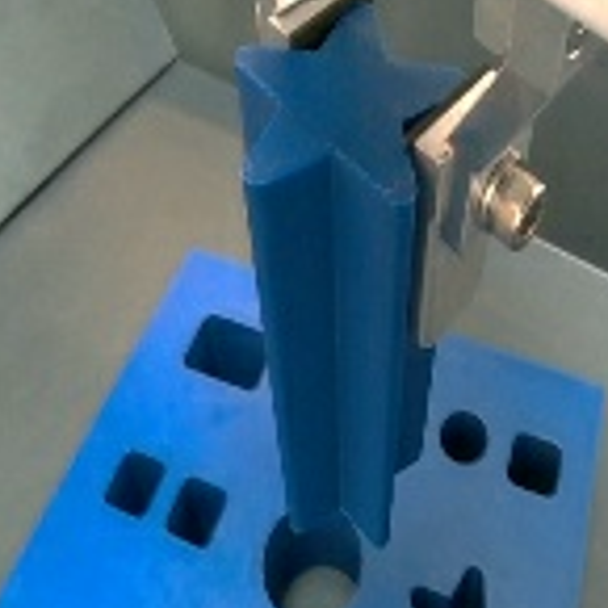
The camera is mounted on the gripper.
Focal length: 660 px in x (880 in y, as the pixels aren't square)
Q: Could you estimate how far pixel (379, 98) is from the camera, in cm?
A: Its depth is about 12.0 cm.
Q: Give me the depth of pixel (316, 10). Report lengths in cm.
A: Approximately 13.6 cm.
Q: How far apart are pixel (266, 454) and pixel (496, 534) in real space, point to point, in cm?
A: 10.7 cm
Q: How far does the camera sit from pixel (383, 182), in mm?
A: About 106 mm.
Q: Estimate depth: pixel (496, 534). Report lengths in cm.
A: Roughly 27.0 cm.
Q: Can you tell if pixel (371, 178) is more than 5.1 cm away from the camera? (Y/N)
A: Y
